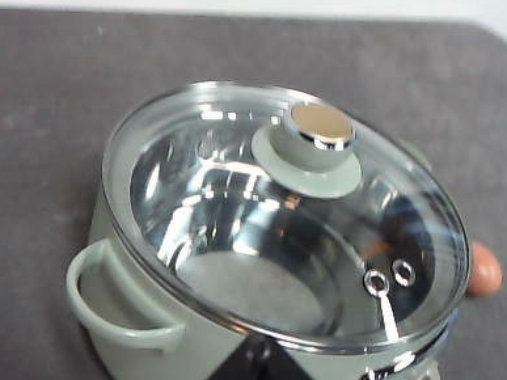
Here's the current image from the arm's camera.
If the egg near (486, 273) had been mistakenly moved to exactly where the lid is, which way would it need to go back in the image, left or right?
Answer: Right.
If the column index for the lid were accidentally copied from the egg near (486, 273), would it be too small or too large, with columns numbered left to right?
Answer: Too large.
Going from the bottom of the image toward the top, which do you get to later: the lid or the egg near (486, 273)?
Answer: The lid.
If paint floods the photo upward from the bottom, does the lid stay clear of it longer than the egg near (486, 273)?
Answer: Yes.
